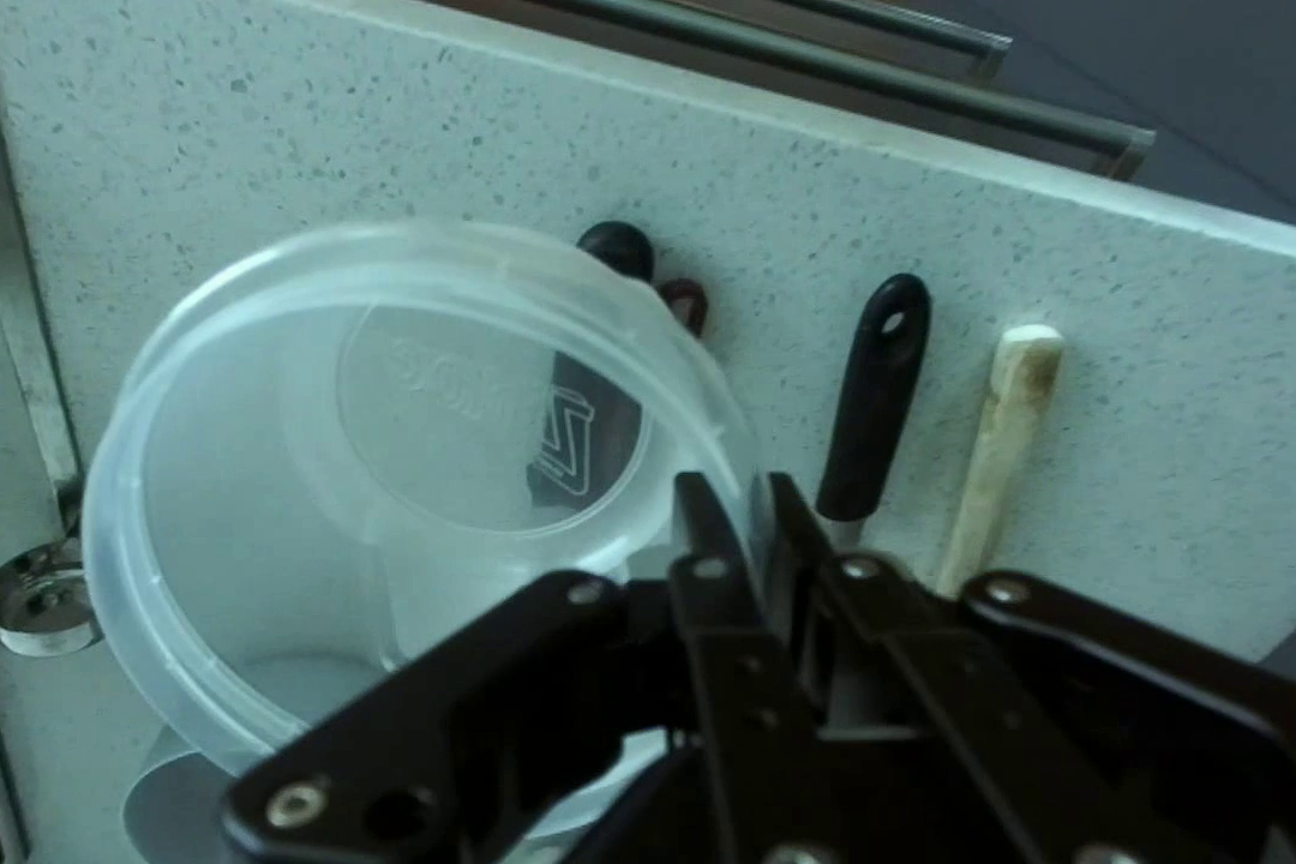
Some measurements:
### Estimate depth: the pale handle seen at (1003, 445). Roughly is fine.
35 cm

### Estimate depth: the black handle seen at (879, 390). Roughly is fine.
33 cm

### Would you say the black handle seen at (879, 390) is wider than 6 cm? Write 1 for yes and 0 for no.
0

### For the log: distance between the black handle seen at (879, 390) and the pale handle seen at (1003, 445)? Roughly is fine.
7 cm

